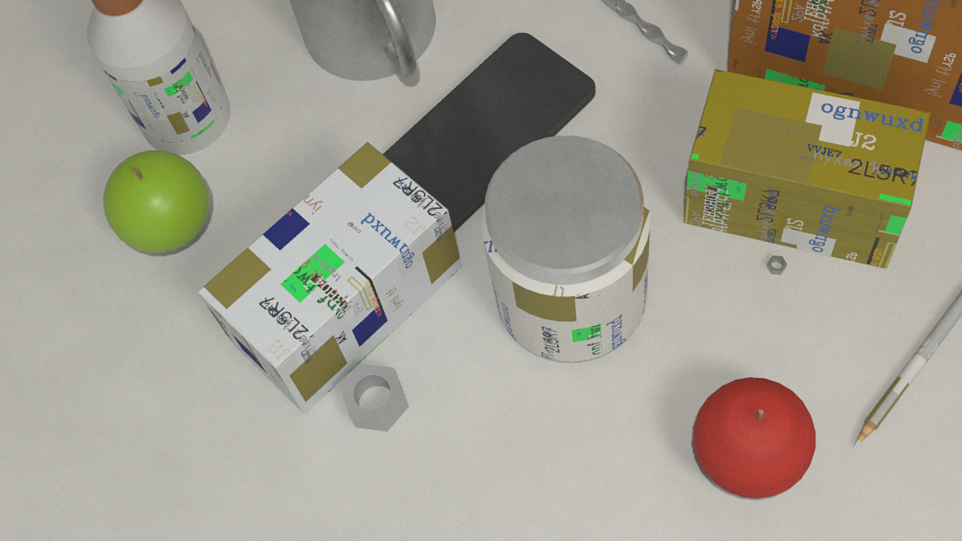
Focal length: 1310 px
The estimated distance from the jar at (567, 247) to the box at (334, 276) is 13.2 centimeters.
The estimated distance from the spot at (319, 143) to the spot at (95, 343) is 18.2 centimeters.
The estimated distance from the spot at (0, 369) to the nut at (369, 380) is 22.4 centimeters.
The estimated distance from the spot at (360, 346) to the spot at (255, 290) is 7.3 centimeters.
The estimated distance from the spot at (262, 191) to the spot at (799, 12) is 33.6 centimeters.
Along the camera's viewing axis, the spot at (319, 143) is 82.1 centimeters out.
